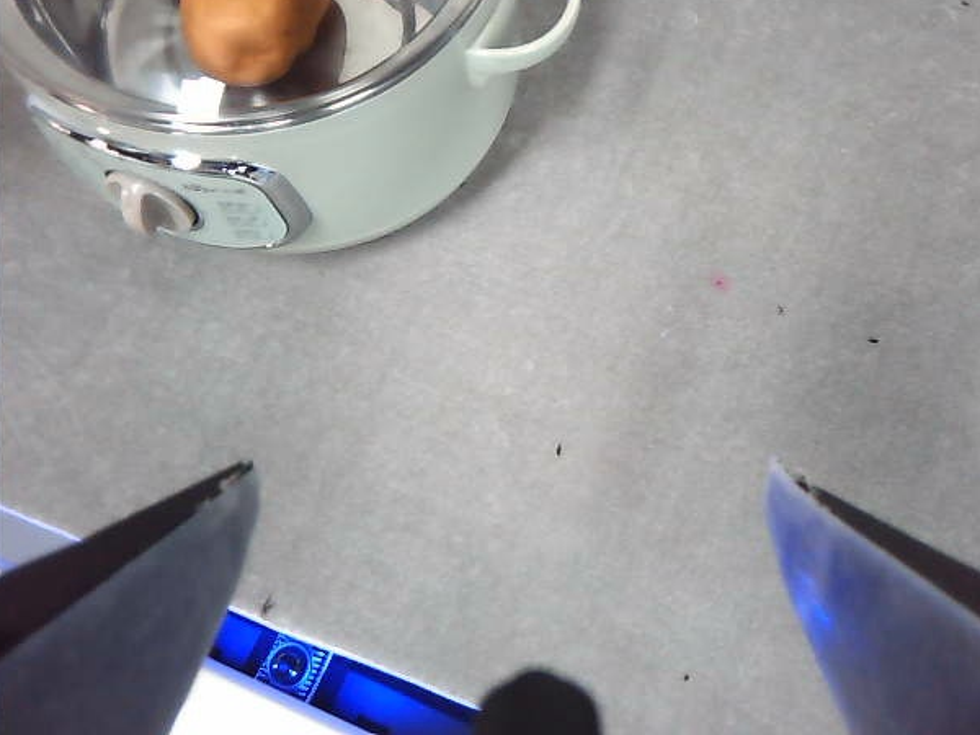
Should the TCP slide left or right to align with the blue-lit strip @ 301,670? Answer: Left
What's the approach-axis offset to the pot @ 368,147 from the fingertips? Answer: 21.2 cm
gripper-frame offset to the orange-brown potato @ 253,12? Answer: 12.6 cm left / 9.0 cm up / 25.9 cm forward
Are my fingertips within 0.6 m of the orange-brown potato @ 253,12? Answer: Yes
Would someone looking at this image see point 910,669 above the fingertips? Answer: No
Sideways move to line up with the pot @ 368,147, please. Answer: 6.8 cm left
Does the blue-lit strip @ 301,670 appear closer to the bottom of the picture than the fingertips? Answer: Yes
